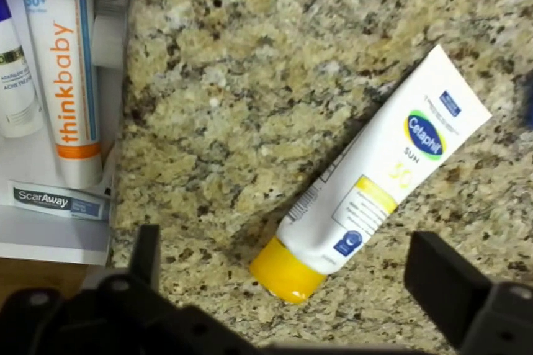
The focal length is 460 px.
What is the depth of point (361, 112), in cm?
26.4
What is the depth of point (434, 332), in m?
0.38
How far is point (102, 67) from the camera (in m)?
0.34
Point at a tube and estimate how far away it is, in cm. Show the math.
Location: (434, 112)
Endpoints: (262, 284), (464, 80)
Apparent size = √((464 − 262)² + (284 − 80)²) = 287 px
True size ≈ 16.3 cm
Distance = focal length × true size / apparent size = 460 × 16.3 / 287 = 26.1 cm
